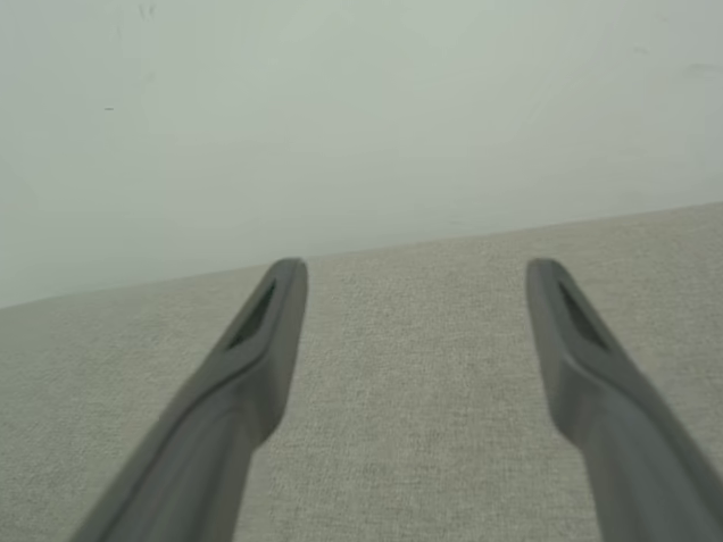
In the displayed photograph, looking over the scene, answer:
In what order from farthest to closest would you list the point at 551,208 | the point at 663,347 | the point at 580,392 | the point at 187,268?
the point at 187,268
the point at 551,208
the point at 663,347
the point at 580,392

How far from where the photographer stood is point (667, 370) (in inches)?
11.02

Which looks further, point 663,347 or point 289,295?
point 663,347

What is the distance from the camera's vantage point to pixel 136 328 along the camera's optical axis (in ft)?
1.634

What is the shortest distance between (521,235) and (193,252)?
47.4 cm

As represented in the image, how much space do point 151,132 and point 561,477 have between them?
619mm

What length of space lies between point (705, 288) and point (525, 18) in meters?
0.329

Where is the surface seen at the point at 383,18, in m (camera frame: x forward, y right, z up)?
(0.555, 0.022, 0.259)

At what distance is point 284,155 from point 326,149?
0.054m

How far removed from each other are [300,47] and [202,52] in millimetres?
115

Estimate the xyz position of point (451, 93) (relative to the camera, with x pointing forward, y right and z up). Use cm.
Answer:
(57.8, 9.6, 19.0)

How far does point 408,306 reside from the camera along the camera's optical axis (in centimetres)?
40.2

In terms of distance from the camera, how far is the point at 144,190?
2.418ft

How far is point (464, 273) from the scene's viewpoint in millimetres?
422

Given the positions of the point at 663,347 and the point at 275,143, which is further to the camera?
the point at 275,143

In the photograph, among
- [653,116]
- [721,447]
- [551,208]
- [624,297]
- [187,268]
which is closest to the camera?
[721,447]

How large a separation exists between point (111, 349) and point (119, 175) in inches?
13.23

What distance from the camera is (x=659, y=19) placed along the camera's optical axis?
1.618ft

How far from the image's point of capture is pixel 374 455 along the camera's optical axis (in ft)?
0.964

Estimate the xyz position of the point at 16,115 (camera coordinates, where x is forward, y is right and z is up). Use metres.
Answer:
(0.725, -0.438, 0.199)

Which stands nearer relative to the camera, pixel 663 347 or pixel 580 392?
pixel 580 392

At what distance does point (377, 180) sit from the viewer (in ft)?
2.130

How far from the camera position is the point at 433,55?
22.08 inches
